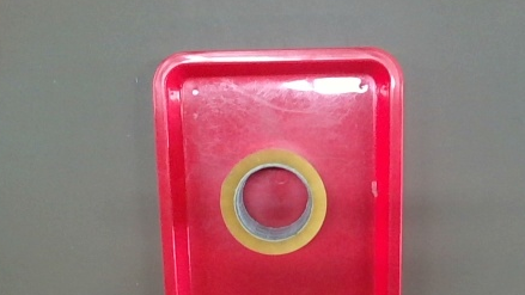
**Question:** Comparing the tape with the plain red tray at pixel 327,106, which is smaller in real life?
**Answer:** tape

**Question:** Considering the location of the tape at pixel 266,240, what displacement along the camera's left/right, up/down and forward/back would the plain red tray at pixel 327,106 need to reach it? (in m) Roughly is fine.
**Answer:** left 0.07, down 0.15 and back 0.03

